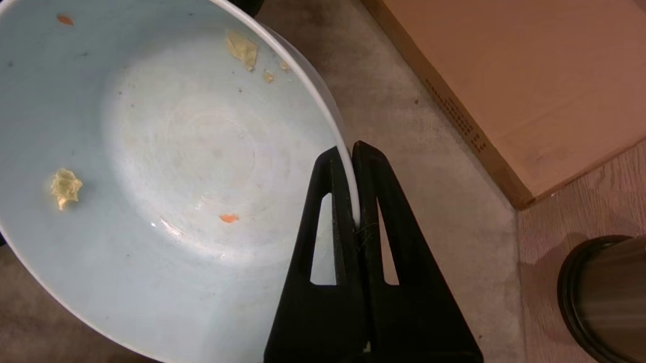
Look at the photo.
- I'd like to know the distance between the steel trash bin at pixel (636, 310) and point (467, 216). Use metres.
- 0.266 metres
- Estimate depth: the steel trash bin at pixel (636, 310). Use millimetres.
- 563 millimetres
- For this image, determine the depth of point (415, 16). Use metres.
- 0.783 metres
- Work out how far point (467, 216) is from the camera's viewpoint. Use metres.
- 0.725 metres
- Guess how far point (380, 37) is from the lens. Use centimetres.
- 85.1 centimetres
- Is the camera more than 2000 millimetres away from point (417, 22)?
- No
